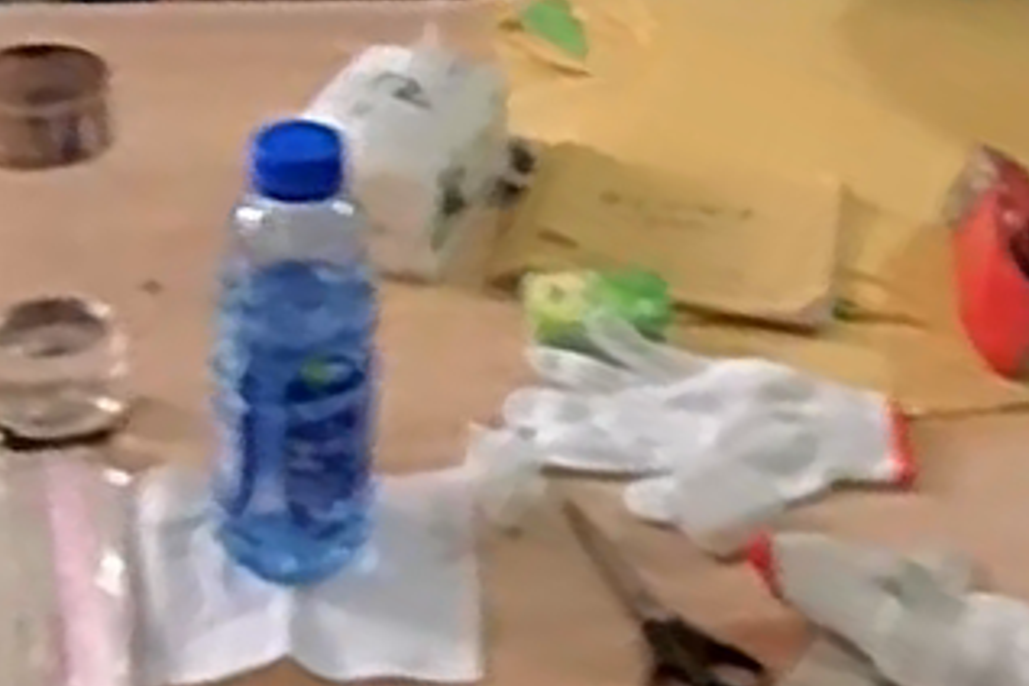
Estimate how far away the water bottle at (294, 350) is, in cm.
85.9
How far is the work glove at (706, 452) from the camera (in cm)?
98.4
